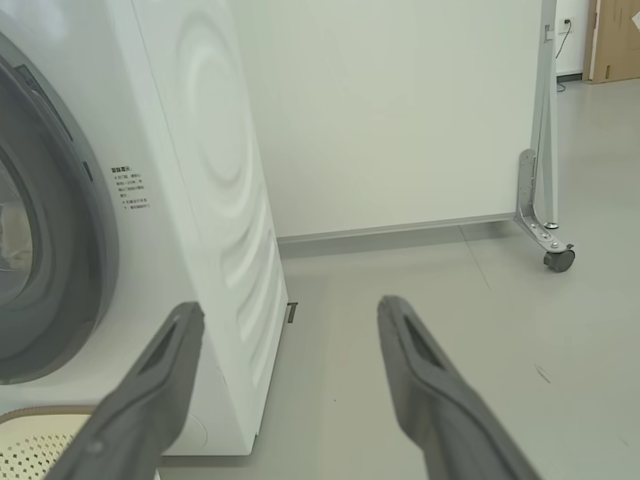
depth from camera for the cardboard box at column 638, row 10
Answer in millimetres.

2750 mm.

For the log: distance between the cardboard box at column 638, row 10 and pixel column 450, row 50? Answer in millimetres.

2587 mm.

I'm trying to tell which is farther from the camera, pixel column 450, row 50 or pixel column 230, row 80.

Pixel column 450, row 50.

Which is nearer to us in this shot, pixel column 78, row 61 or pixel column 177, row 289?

Pixel column 78, row 61.

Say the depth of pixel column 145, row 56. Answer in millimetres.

425 mm.

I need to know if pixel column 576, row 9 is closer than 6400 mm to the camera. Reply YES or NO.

YES.

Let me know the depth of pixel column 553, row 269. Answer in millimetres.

1031 mm.

